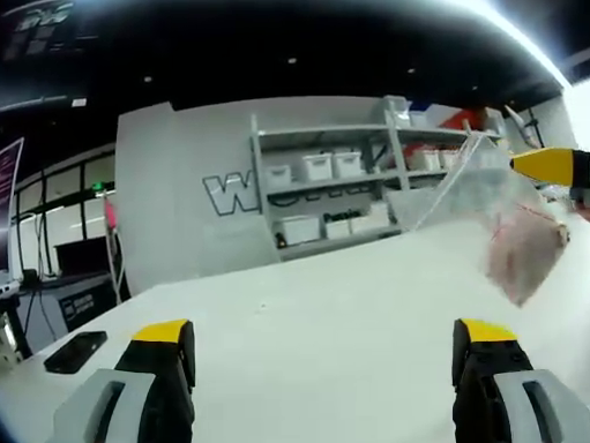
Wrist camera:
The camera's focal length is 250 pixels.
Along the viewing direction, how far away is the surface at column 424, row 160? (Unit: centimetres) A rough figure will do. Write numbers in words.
two hundred sixty-nine centimetres

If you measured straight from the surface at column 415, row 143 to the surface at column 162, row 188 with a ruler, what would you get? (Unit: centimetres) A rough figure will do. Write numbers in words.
three hundred thirty-one centimetres

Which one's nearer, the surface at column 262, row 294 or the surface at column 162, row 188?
the surface at column 262, row 294

